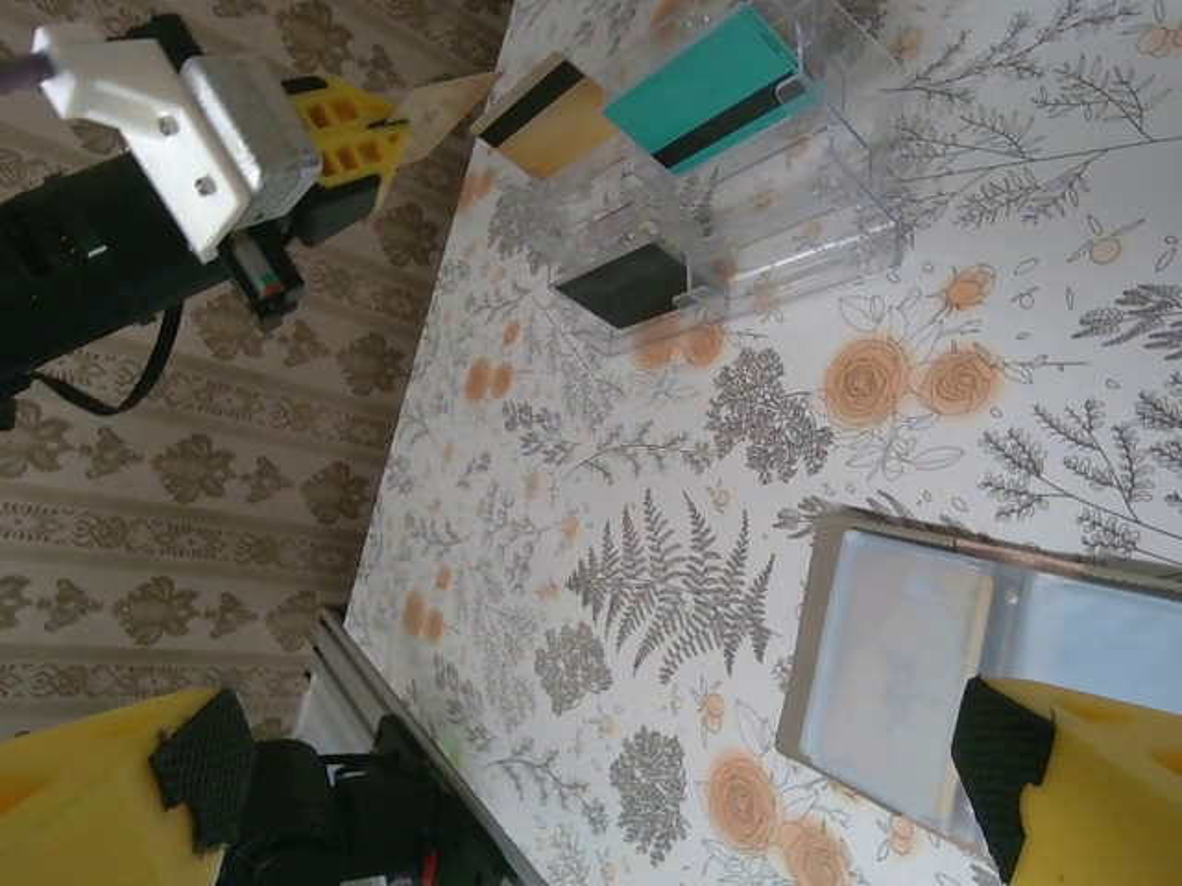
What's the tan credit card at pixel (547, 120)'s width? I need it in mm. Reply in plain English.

To fit around the tan credit card at pixel (547, 120), the fingers should spread 51 mm.

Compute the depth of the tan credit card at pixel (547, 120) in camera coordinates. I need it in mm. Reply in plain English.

The camera sees the tan credit card at pixel (547, 120) at a depth of 388 mm.

